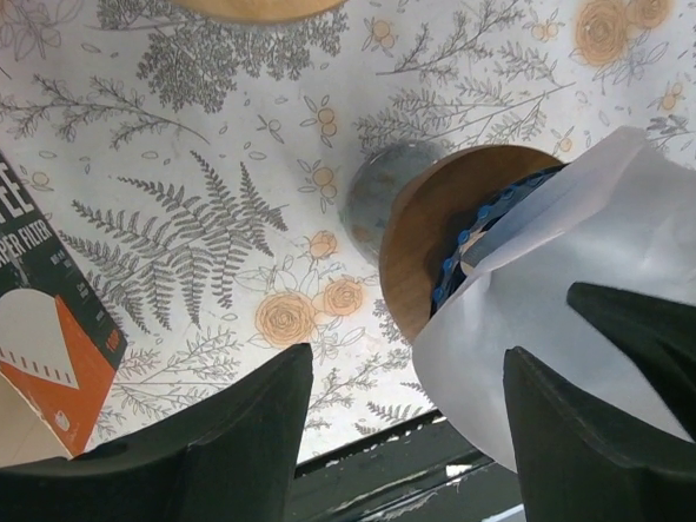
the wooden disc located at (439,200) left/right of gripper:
right
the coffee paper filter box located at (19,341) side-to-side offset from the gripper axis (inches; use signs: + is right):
-6.4
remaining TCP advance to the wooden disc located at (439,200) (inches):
2.8
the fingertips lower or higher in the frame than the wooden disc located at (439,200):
lower
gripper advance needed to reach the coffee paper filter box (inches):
1.4
